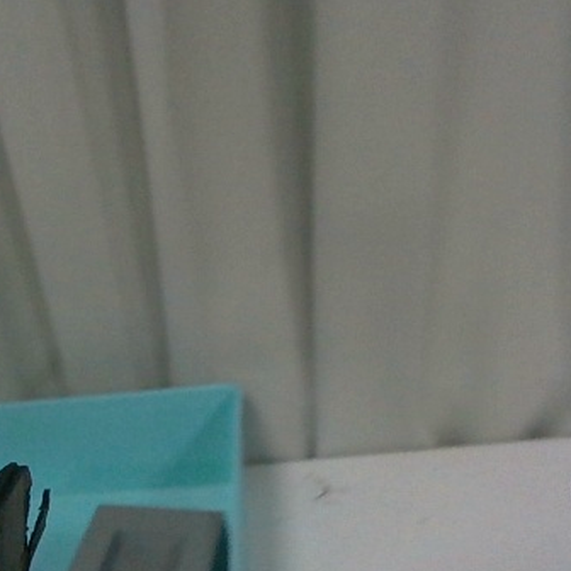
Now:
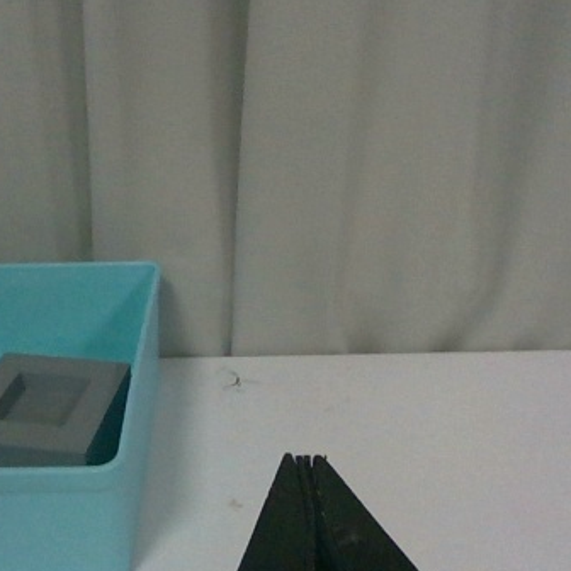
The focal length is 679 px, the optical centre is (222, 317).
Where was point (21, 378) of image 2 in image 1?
[119, 536]
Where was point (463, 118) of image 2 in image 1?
[543, 218]
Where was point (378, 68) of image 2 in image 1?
[450, 183]
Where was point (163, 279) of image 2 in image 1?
[246, 401]
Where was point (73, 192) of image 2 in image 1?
[148, 325]
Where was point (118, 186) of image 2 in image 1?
[192, 318]
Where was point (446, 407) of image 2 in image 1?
[548, 508]
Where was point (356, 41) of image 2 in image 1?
[426, 164]
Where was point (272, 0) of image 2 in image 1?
[337, 136]
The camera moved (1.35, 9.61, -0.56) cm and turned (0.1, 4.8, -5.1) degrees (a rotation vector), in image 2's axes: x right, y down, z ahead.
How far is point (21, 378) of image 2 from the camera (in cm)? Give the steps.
Same point in image 1: (119, 536)
Lens distortion: small
Without the rotation = (119, 536) rotated by (-0.1, -4.8, 5.1) degrees = (40, 528)
Parallax in y = 528 - 378 = 150 px
Pixels from centre = 528 - 317 = 211 px
Depth = (focal length * move down - pixels from centre * move ahead) / parallax = (679 * 9.61 - 211 * (-0.56)) / 150 = (6525.19 - (-118.16)) / 150 = 6643.35 / 150 = 44.3 cm
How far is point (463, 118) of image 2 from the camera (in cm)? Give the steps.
Same point in image 1: (543, 218)
Lens distortion: small
Without the rotation = (543, 218) rotated by (-0.1, -4.8, 5.1) degrees = (483, 248)
Parallax in y = 248 - 118 = 130 px
Pixels from centre = 248 - 317 = -69 px
Depth = (focal length * move down - pixels from centre * move ahead) / parallax = (679 * 9.61 - (-69) * (-0.56)) / 130 = (6525.19 - 38.64) / 130 = 6486.55 / 130 = 49.9 cm
